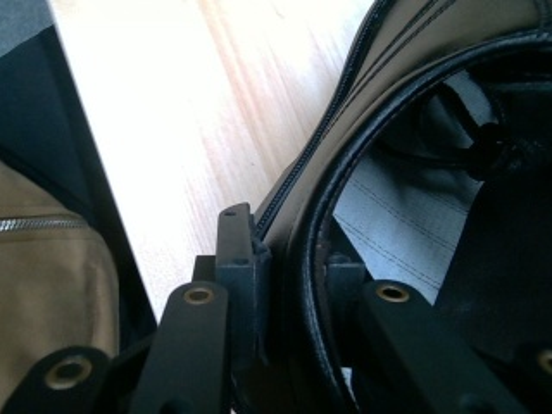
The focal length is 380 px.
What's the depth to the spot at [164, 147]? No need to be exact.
About 20 centimetres.

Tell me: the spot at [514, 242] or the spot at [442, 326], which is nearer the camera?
The spot at [442, 326].

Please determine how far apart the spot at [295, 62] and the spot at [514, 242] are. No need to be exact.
About 15 centimetres.

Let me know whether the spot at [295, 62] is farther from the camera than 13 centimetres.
Yes.

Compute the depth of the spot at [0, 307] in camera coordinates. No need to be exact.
About 20 centimetres.

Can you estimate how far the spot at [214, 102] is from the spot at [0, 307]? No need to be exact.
About 17 centimetres.

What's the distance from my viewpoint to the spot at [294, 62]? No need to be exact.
About 21 centimetres.

